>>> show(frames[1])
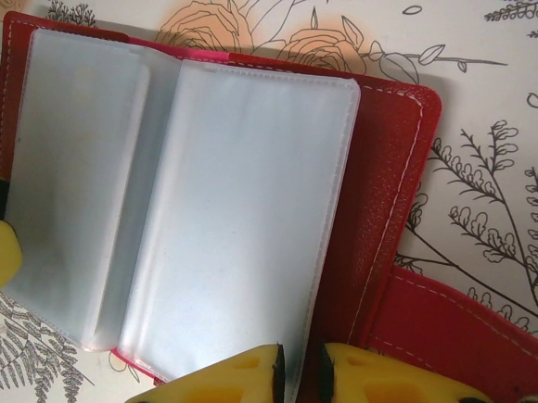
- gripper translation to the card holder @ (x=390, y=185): Right 2 cm / up 4 cm / forward 1 cm
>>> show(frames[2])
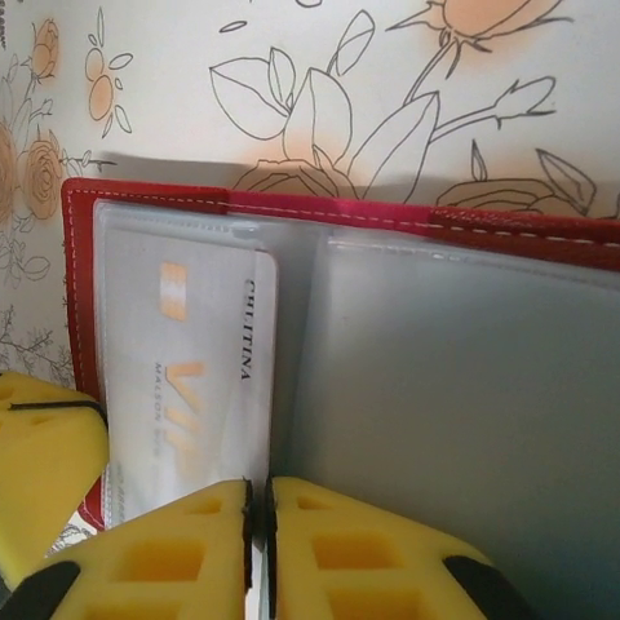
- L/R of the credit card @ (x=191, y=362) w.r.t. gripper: Left
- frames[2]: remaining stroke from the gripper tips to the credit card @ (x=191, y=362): 2 cm
